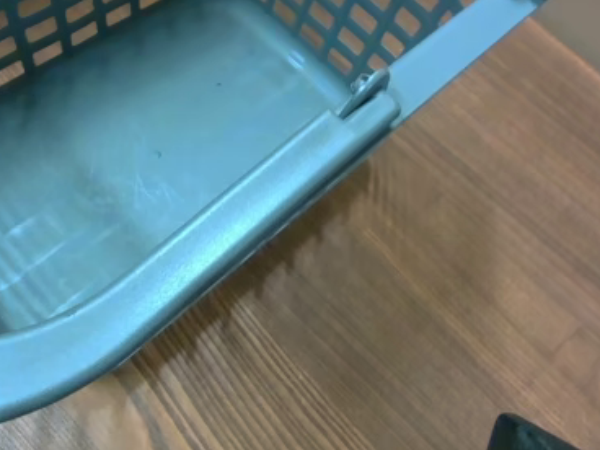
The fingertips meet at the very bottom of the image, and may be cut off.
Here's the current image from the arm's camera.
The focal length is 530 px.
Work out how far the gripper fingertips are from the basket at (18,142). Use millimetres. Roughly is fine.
386 mm

